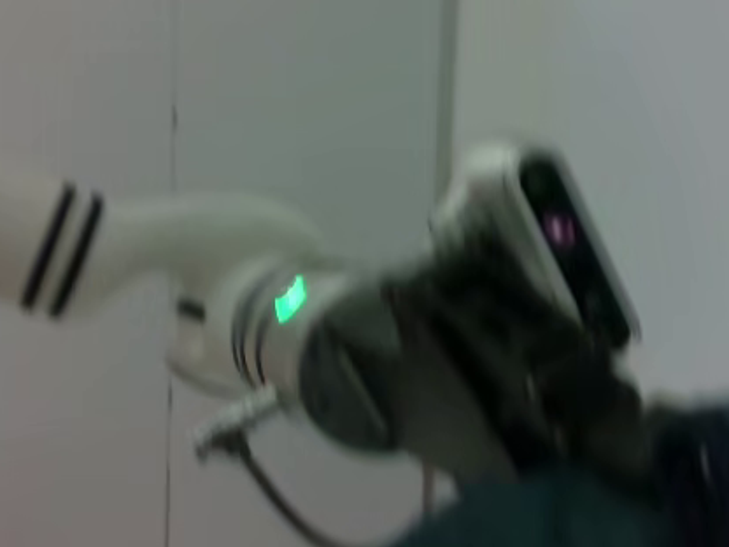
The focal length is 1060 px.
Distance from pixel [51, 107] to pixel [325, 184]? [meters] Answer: approx. 0.384 m
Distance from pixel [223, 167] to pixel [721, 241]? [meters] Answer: approx. 0.891 m
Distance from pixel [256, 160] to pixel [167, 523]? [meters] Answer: approx. 0.551 m
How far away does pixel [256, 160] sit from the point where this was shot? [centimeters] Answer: approx. 152.1 cm
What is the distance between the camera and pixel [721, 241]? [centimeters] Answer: approx. 76.5 cm
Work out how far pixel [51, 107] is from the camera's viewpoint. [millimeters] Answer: approx. 1473 mm
